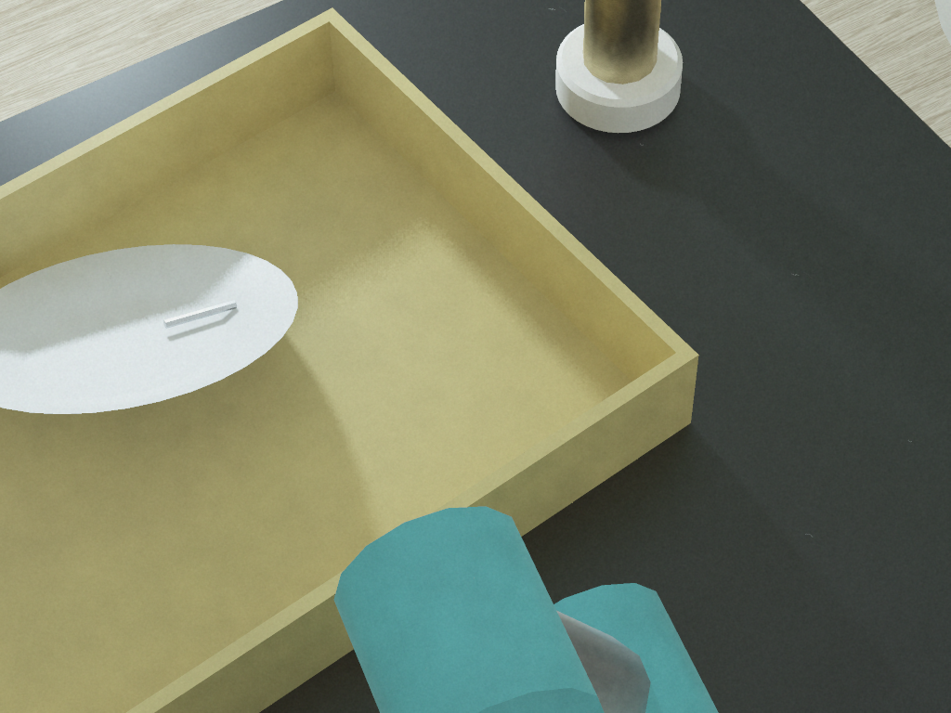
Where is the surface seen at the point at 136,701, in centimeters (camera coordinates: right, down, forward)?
(-20.5, 20.9, 132.2)

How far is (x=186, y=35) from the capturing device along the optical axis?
8.726ft

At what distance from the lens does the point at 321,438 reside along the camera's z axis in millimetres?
1437

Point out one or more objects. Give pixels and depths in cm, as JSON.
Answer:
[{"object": "plate", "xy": [120, 332], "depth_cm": 146.0}]

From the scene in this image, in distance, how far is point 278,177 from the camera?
1.575 metres

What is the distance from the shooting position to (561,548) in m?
1.387

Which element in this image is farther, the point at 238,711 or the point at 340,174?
the point at 340,174

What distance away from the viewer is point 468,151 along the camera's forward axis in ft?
4.892

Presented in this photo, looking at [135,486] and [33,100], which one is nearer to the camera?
[135,486]

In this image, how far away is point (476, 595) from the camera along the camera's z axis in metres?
1.018

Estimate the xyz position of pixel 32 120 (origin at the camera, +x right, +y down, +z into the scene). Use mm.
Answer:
(-328, -175, 1616)

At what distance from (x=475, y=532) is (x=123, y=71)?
28.40 inches

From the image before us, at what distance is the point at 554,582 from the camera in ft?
4.502

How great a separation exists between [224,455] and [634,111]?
399 mm

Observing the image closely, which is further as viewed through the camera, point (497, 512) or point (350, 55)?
point (350, 55)

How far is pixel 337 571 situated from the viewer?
4.513 feet

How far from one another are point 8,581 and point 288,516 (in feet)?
0.590

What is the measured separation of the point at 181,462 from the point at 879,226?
51.8 centimetres
